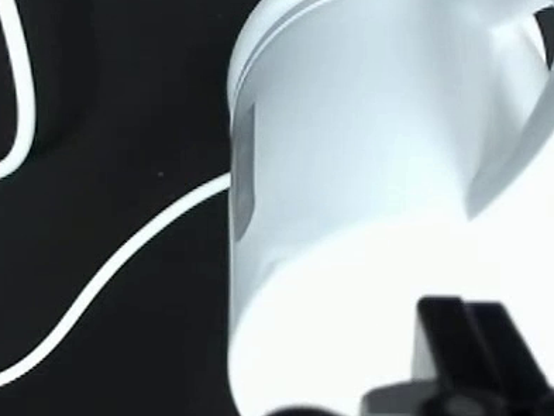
- Camera distance of the spot at (475,377) in cm?
- 13.9 cm.
- From the camera, how far is the spot at (392,344) in cm?
- 29.9 cm.
- I need to know: is the spot at (148,181) nearer the camera than the spot at (261,372) is? Answer yes or no.
- No.
- The spot at (255,195) or the spot at (68,301): which one is nearer the camera?
- The spot at (255,195).
- What is the distance between the camera and the spot at (453,38) in cm?
- 36.9 cm.
- Can you measure the spot at (453,38) to the spot at (261,372) in cm?
- 14.1 cm.
- dist the spot at (148,181) to the spot at (255,195) in cm?
- 16.5 cm.
